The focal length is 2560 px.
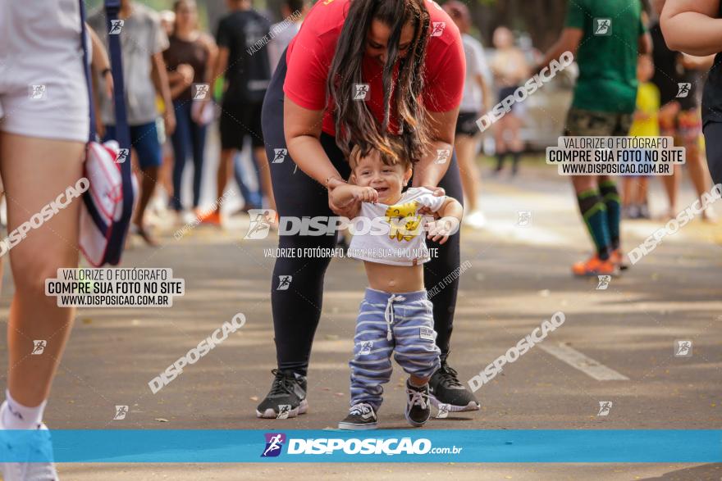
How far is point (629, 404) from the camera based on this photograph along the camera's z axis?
10.2 metres

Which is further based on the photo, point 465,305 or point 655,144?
point 655,144

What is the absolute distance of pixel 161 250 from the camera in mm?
20613

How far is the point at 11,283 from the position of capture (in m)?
17.4

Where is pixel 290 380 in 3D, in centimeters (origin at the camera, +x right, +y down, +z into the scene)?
(-27, 54, 987)

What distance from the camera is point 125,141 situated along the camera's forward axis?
24.3 ft

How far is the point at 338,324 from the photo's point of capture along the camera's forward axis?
557 inches

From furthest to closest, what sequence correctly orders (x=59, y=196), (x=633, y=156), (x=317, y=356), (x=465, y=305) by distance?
(x=633, y=156), (x=465, y=305), (x=317, y=356), (x=59, y=196)

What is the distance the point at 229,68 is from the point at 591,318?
970 centimetres

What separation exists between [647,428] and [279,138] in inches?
71.3

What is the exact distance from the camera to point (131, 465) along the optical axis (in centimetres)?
815

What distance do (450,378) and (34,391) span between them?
305 cm

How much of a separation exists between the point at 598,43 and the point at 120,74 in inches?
419

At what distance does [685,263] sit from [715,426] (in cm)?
1014

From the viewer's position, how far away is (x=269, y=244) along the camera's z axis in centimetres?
2151

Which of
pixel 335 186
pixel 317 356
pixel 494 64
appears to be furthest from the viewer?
pixel 494 64

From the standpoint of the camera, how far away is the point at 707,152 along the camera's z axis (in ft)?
26.1

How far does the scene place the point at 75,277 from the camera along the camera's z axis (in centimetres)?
753

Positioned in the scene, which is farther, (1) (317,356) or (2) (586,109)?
(2) (586,109)

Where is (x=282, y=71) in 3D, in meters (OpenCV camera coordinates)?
(-0.30, -0.65, 9.93)

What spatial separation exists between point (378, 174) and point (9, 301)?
24.0 feet

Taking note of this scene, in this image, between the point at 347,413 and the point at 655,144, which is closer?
the point at 347,413

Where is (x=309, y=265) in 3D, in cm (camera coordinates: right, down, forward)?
(-20, 9, 982)
